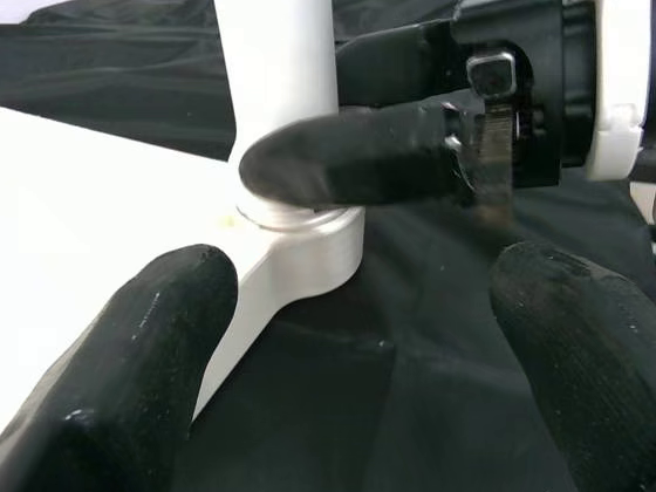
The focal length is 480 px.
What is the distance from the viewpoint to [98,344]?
63 mm

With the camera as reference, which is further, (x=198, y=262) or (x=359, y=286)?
(x=359, y=286)

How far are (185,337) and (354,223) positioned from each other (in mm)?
127

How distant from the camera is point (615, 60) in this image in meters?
0.10

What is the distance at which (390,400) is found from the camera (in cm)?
17.5

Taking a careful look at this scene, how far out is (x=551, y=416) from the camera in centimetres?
7.8

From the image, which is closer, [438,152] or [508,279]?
[508,279]

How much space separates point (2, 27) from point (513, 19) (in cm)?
61.8

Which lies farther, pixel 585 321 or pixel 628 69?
pixel 628 69

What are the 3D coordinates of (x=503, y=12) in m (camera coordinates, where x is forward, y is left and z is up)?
(0.112, -0.042, 0.056)

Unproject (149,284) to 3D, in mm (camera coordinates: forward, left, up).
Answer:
(76, 29, -6)

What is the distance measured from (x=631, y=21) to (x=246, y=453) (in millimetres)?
165

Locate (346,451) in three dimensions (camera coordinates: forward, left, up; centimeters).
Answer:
(16.2, -0.6, -6.9)

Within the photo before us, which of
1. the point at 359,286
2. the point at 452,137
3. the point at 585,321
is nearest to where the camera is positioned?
the point at 585,321

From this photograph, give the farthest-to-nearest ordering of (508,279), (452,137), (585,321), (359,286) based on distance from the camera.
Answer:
(359,286)
(452,137)
(508,279)
(585,321)

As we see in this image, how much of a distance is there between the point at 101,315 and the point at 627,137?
116 mm

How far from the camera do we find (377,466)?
0.16 m

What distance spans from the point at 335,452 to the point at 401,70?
0.13 metres

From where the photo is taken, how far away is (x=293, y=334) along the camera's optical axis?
8.01 inches

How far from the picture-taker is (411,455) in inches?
6.25

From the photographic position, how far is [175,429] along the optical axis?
0.07m

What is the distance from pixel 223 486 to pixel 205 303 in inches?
4.08

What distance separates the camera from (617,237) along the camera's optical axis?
240mm
